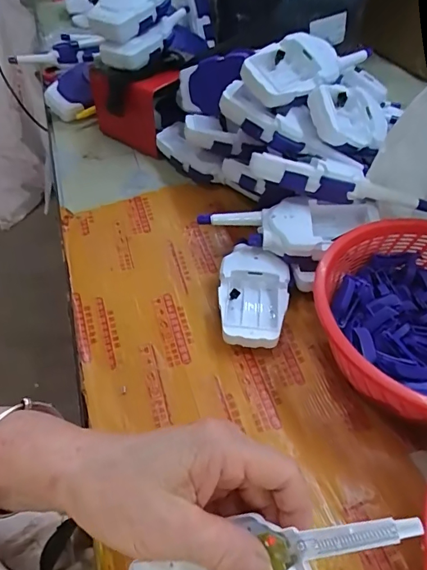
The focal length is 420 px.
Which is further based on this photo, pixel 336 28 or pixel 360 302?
pixel 336 28

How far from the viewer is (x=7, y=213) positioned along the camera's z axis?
151.3 centimetres

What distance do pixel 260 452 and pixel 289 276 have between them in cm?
20.6

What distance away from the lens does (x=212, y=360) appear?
372 millimetres

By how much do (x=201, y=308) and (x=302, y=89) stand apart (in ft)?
0.767

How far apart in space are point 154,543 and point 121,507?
2.2cm

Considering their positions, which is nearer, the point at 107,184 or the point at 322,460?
the point at 322,460

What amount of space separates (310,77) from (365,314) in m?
0.235

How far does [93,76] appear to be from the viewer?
54.3 centimetres

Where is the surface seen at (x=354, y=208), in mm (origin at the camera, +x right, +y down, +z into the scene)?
(135, -73, 406)

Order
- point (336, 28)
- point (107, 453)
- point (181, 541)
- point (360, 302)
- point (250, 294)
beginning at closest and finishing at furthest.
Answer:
1. point (181, 541)
2. point (107, 453)
3. point (360, 302)
4. point (250, 294)
5. point (336, 28)

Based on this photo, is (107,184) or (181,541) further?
(107,184)

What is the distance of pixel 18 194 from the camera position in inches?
58.06

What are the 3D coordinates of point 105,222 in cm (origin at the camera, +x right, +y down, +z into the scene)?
(-12.3, -7.1, 48.3)

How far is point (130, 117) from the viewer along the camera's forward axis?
0.555 metres

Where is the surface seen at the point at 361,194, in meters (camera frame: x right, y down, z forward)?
(0.135, -0.082, 0.387)

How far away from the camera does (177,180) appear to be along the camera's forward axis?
544 mm

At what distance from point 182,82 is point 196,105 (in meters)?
0.034

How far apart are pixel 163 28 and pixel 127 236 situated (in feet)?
0.894

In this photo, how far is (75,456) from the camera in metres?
0.216

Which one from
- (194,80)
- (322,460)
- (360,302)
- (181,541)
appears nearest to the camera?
(181,541)

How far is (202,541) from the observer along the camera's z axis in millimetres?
194

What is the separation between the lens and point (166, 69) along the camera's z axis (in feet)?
1.735
